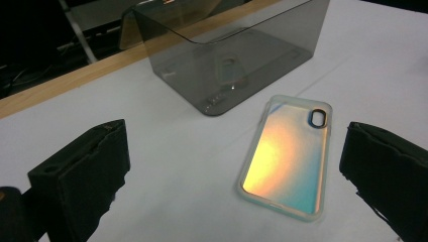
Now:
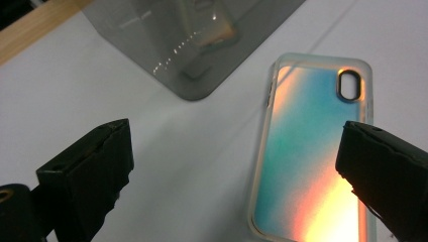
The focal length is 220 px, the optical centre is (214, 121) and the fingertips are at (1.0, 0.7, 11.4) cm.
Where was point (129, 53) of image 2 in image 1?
[174, 84]
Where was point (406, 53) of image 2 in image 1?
[358, 104]
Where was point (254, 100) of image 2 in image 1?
[253, 120]
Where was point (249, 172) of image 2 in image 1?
[243, 161]
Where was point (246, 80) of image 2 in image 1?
[249, 108]
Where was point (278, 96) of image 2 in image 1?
[269, 119]
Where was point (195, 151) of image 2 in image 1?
[207, 146]
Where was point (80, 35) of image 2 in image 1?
[140, 72]
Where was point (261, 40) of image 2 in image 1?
[262, 87]
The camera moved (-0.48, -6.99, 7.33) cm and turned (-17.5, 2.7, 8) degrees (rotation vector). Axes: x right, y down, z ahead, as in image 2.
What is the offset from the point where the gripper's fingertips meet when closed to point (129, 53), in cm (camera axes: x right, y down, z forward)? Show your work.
Match in image 1: (174, 84)
Lens distortion: small
With the camera's turn undone = (174, 84) rotated by (17.5, -2.7, -8) degrees = (148, 16)
Parallax in y = 16 - 53 = -37 px
Pixels from centre = 16 - 121 = -105 px
Depth = (focal length × move down - pixels from centre × move ahead) / parallax = (220 × (-6.99) - (-105) × 7.33) / (-37) = (-1537.8 - (-769.65)) / (-37) = -768.15 / (-37) = 20.8 cm
Right of the camera = (x - centre x) × depth / focal length = (129 - 214) × 20.8 / 220 = -8.0 cm
Down from the camera = (y - centre y) × depth / focal length = (53 - 121) × 20.8 / 220 = -6.4 cm
Offset = (right, down, depth) - fingertips = (-8.0, -6.4, 20.8) - (1.0, 0.7, 11.4) = (-9.0, -7.1, 9.4) cm
Between the fingers? no
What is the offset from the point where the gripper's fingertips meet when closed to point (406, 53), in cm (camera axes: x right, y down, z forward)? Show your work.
Match in image 1: (358, 104)
Lens distortion: small
With the camera's turn undone = (358, 104) rotated by (17.5, -2.7, -8) degrees = (347, 13)
Parallax in x = 347 - 406 = -59 px
Pixels from centre = 347 - 214 = 133 px
Depth = (focal length × move right - pixels from centre × move ahead) / parallax = (220 × (-0.48) - 133 × 7.33) / (-59) = (-105.6 - 974.89) / (-59) = -1080.49 / (-59) = 18.3 cm
Right of the camera ≈ 16.2 cm
Down from the camera ≈ -5.7 cm
Offset = (right, down, depth) - fingertips = (16.2, -5.7, 18.3) - (1.0, 0.7, 11.4) = (15.2, -6.4, 6.9) cm
Between the fingers? no
